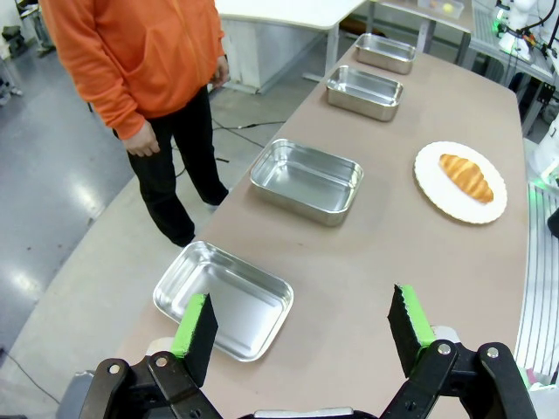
How far is the surface at [298, 294] from me, looking through this camera?
1: 1147 mm
2: 482 mm
3: 312 mm
4: 743 mm
2
How far is the surface at [437, 295] from me, looking through this camera?
1: 274 mm
2: 469 mm
2
How far is the surface at [277, 144] from me, looking through this camera?
1: 597 mm
2: 1084 mm
3: 1968 mm
1
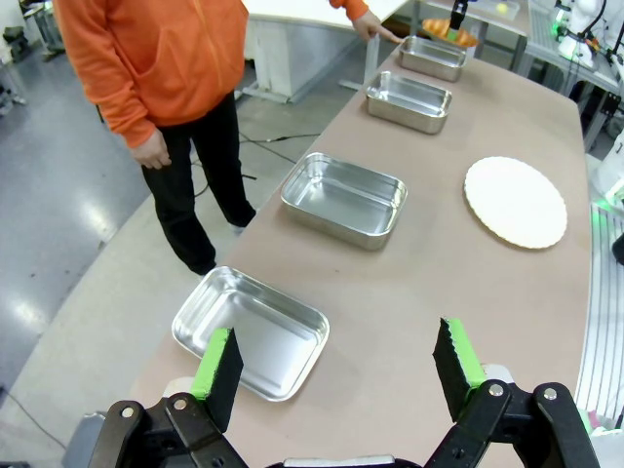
How far is the surface at [557, 236] from me, looking through this camera?
1: 870 mm
2: 542 mm
3: 337 mm
4: 1398 mm
2
How far is the surface at [45, 149] from me, looking through this camera?
1: 2220 mm
2: 3174 mm
1
How far is the surface at [292, 95] from me, looking through this camera?
1: 8382 mm
2: 4375 mm
3: 2284 mm
3
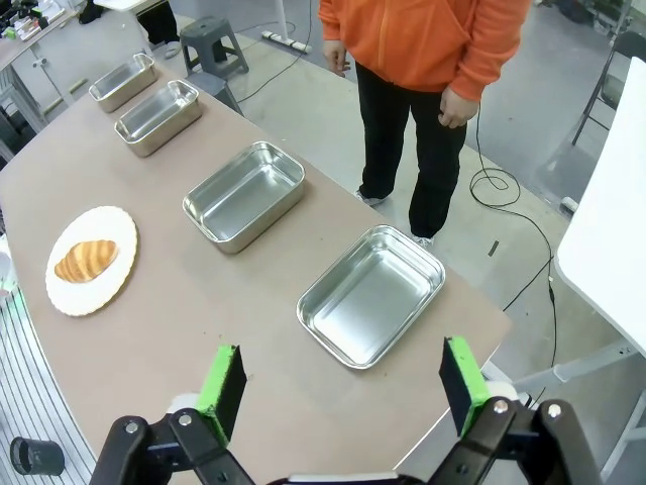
How far is the surface at [247, 259] from me, looking through this camera?
1: 1714 mm
2: 558 mm
3: 978 mm
2
How far is the surface at [108, 16] from me, looking through this camera?
1: 1578 mm
2: 6475 mm
3: 3196 mm
3
How far is the surface at [303, 22] from me, looking through this camera?
1: 1298 mm
2: 2622 mm
3: 642 mm
4: 318 mm
2
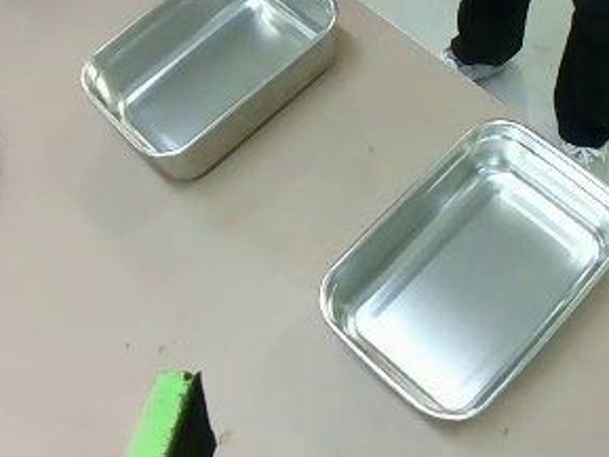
How far is the surface at [574, 276] from me, looking through this camera?
1: 839 mm
2: 497 mm
2
How far is the surface at [203, 78] from me, looking through this camera?
1: 1046 mm
2: 3056 mm
3: 612 mm
4: 1788 mm
3
How far is the surface at [258, 396] from me, looking through this camera?
1: 499 mm
2: 760 mm
1
